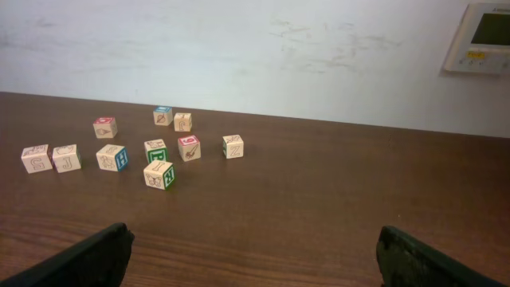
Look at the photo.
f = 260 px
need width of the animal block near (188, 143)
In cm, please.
3.3 cm.

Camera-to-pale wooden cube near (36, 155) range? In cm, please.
38.2 cm.

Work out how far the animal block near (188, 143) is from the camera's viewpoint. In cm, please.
43.2 cm.

